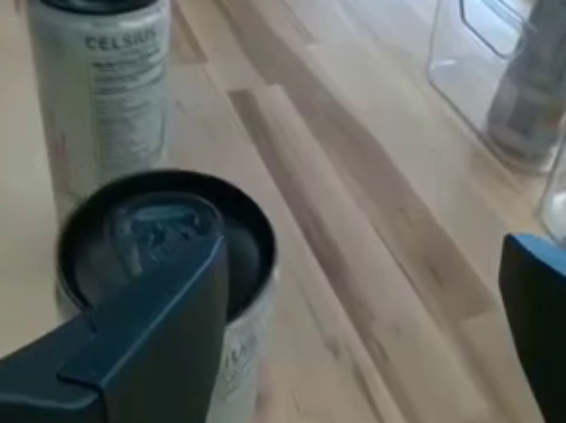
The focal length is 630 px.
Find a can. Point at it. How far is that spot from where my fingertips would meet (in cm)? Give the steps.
Where the fingertips would meet: pixel (378, 258), depth ~ 10.9 cm
Can: pixel (99, 4), depth ~ 24.1 cm
Forward = object depth - fingertip depth = 24.1 - 10.9 = 13.2 cm
Right of the fingertips ~ -9.4 cm
Down from the fingertips ~ -7.5 cm
Distance = sqrt(forward**2 + right**2 + down**2) = sqrt(13.2**2 + (-9.4)**2 + (-7.5)**2) = 17.9 cm
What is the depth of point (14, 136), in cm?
39.9
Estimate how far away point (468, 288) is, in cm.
36.5
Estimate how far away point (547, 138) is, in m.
0.430
